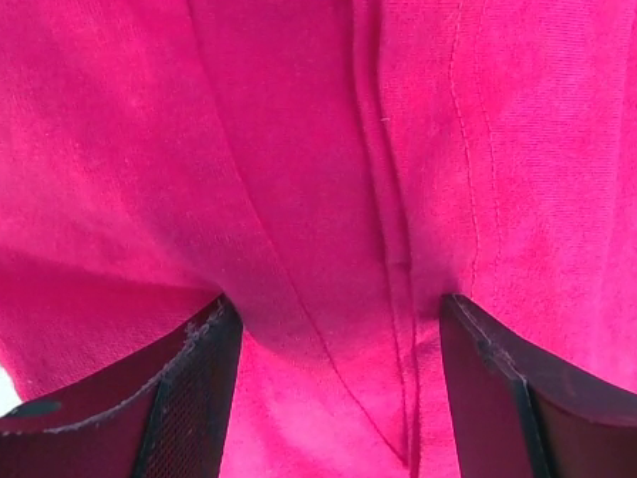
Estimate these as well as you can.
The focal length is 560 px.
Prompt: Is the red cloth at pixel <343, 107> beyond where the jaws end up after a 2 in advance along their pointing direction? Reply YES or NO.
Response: NO

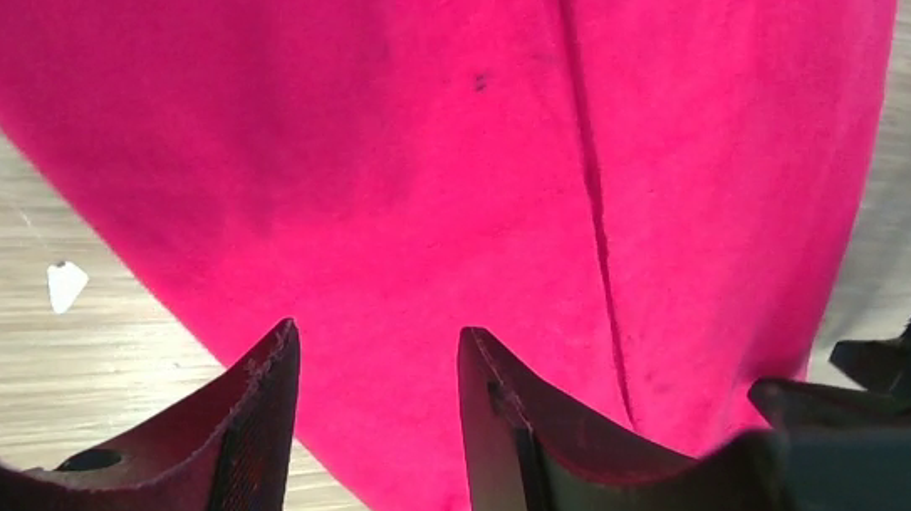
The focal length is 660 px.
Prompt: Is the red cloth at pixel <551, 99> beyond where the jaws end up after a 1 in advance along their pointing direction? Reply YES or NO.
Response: YES

